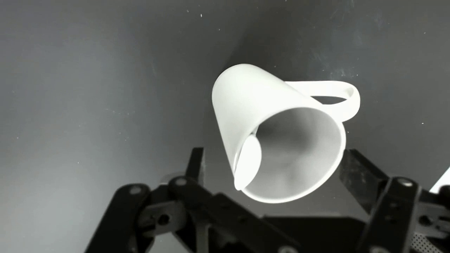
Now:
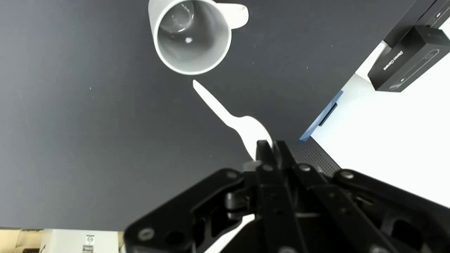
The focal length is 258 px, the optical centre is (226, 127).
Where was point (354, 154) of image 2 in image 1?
out of view
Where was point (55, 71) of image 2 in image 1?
[115, 186]
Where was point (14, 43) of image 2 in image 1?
[70, 167]
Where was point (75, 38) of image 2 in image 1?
[133, 149]
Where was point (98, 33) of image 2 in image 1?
[158, 138]
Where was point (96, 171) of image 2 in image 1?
out of view
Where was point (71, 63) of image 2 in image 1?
[131, 175]
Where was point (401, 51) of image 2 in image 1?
out of view
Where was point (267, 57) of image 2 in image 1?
[366, 122]
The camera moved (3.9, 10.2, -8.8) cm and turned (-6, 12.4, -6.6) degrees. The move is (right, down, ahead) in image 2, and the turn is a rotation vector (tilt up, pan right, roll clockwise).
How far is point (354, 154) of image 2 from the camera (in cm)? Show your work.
In image 1: out of view, so can't triangulate
Estimated depth: about 105.6 cm
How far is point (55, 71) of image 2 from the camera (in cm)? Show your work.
In image 1: (115, 186)
Lens distortion: small
Without the rotation = (115, 186) rotated by (6, -12.4, 6.6) degrees = (38, 146)
Disparity in y = 146 - 71 = 75 px
Pixels from centre = 146 - 127 = 19 px
Depth = (focal length * move down - pixels from centre * move ahead) / disparity = (258 * 10.2 - 19 * (-8.8)) / 75 = (2631.6 - (-167.2)) / 75 = 2798.8 / 75 = 37.3 cm
